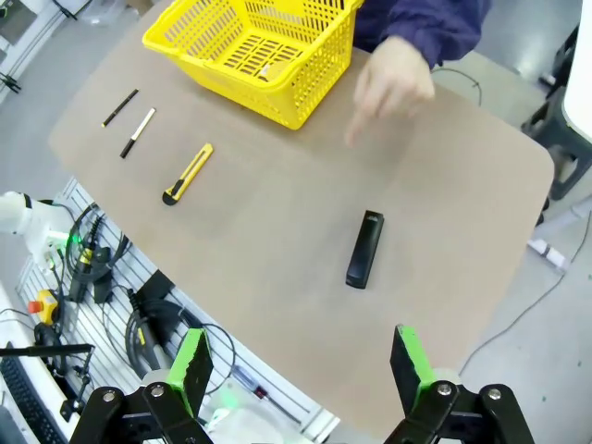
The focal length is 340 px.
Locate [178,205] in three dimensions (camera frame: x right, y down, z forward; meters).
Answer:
(-0.228, -0.049, 0.626)

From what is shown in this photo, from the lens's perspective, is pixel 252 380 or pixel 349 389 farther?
pixel 252 380

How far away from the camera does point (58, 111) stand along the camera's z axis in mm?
2197

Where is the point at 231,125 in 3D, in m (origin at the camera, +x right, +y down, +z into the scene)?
(-0.128, -0.212, 0.642)

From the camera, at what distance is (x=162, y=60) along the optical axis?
75.2 cm

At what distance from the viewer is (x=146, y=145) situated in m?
0.686

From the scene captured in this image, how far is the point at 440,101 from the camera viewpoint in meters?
0.556

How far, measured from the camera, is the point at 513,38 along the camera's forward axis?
1520 mm

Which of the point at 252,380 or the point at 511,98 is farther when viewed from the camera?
the point at 511,98

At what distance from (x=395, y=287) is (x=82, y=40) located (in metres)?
3.544

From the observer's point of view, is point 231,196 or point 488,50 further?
point 488,50

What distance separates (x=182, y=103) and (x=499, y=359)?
155.4cm

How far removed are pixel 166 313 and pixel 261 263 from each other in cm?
31.7

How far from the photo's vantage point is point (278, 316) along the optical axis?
53.3 cm

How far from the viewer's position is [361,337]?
49.7 centimetres

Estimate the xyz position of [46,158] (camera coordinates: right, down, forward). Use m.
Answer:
(-1.966, -0.573, 2.093)

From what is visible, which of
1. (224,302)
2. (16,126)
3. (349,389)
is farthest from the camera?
(16,126)

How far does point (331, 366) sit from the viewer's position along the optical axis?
496 mm

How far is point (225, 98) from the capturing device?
26.14 inches

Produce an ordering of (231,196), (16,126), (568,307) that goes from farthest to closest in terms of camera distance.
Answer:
(16,126), (568,307), (231,196)

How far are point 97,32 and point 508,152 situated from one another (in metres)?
3.409

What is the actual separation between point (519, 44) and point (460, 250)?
1915 mm

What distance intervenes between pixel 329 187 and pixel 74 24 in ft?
12.925
